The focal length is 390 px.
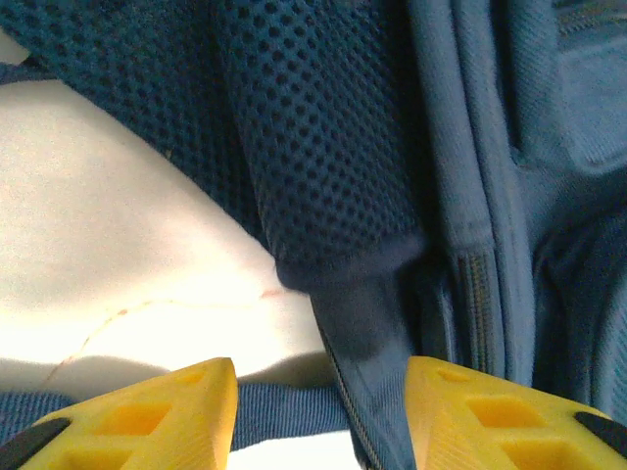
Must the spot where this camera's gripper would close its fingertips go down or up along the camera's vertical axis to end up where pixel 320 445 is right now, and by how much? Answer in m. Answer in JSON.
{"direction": "down", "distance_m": 0.048}

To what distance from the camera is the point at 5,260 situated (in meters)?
0.10

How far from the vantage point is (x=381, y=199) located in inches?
3.77

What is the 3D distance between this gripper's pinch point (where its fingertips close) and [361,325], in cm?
1.7

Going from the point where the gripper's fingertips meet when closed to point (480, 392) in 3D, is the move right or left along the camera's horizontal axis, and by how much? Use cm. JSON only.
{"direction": "right", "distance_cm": 2.9}

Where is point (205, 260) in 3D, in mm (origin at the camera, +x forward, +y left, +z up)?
(123, 35, -9)

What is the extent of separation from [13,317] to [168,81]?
7.5 cm

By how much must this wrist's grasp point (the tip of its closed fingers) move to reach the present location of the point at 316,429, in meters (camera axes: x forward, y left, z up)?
(0.050, 0.001, -0.039)

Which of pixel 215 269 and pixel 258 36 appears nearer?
pixel 258 36

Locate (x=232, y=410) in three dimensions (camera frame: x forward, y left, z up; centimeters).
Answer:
(9.1, 2.0, -4.3)

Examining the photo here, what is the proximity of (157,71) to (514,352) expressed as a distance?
11.9 cm

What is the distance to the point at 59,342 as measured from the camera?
0.11 metres

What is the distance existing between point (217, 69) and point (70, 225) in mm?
59

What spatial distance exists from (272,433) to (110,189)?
98mm

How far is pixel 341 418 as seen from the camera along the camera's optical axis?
0.482 ft

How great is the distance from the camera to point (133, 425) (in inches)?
2.83

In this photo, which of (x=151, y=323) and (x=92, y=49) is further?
(x=151, y=323)

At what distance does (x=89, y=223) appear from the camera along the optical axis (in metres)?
0.11

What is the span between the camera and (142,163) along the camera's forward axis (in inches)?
4.40

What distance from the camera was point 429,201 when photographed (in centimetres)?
9.9

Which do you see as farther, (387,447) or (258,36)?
(387,447)

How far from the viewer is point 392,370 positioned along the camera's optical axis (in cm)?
10.9

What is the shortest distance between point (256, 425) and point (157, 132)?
101 millimetres

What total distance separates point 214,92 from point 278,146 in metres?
0.03

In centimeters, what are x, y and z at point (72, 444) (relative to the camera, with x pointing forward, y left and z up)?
(5.8, 3.7, -3.2)
